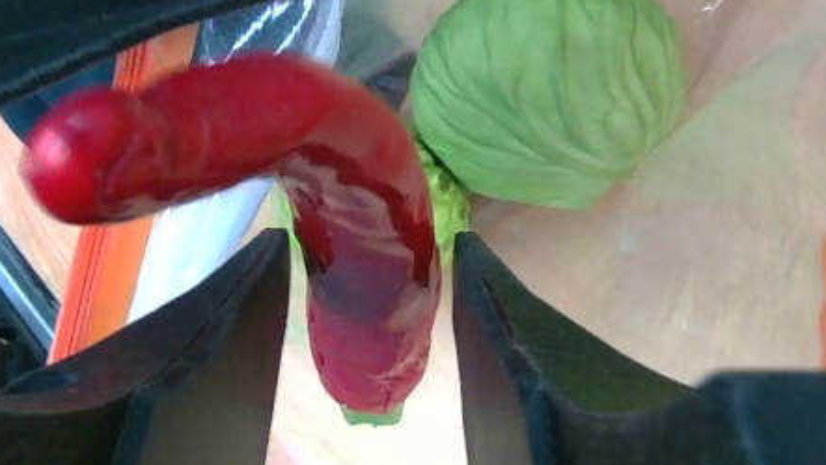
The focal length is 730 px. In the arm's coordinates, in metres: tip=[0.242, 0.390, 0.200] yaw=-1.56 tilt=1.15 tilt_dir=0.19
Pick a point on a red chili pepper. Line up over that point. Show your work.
Red chili pepper: at (110, 155)
Spot straight below the gripper: (369, 251)
Gap right in the image ~ 0.009 m (as if seen from straight overhead; perspective puts the point's pixel left of the landing spot)
Gap up in the image ~ 0.000 m
Image right, in the arm's axes = (cos(yaw), sin(yaw)) = (cos(-1.56), sin(-1.56)) = (0.011, -1.000)
Image up, in the arm's axes = (-sin(yaw), cos(yaw)) = (1.000, 0.011)
Move = gap right * image right + gap up * image up = 0.009 * (0.011, -1.000) + 0.000 * (1.000, 0.011) = (0.000, -0.009) m
New position = tip + move = (0.242, 0.390) + (0.000, -0.009) = (0.242, 0.381) m
Distance to move = sqrt(0.000**2 + (-0.009)**2) = 0.009 m
Already lined up (within 0.02 m)? 0.009 < 0.02, so yes
